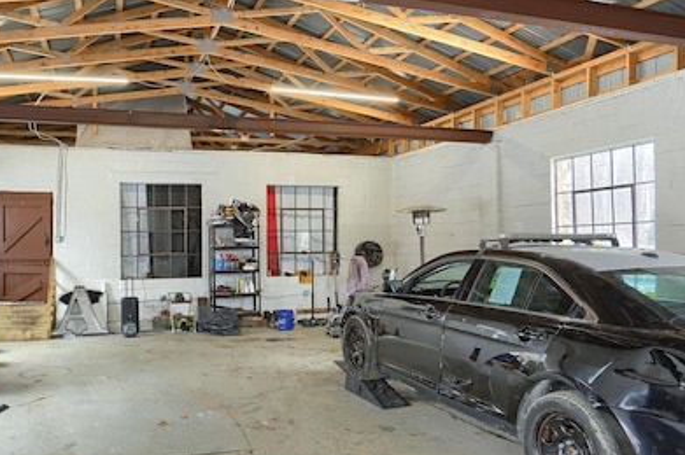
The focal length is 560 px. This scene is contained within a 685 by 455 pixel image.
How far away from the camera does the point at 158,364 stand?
6116 mm

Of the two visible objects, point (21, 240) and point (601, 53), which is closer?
point (601, 53)

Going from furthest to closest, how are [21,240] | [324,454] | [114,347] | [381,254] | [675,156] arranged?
[381,254] → [21,240] → [114,347] → [675,156] → [324,454]

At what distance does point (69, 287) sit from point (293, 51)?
530 cm

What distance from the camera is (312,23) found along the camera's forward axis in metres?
7.76

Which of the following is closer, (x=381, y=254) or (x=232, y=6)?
(x=232, y=6)

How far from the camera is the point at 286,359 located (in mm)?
6461

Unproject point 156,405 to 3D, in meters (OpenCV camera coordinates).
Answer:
(-1.56, 1.49, 4.47)

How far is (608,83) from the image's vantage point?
277 inches

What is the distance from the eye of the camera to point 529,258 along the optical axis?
3.38m

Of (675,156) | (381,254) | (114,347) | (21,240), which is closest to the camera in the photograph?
(675,156)

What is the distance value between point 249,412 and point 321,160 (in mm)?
6817

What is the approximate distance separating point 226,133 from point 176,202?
262cm

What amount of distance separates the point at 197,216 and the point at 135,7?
3683 mm

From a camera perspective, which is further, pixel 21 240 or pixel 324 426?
pixel 21 240

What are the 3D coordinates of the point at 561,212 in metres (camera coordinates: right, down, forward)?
(2.80, -0.18, 7.50)

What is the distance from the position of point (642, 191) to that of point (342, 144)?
284 inches

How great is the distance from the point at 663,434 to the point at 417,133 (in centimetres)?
638

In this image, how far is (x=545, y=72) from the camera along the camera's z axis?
7.50 meters

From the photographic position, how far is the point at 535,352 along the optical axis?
2951mm

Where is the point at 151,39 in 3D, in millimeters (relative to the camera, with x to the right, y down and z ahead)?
(-2820, -2757, 8127)

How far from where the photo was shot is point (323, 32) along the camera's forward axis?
7972 mm

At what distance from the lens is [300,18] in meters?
7.66
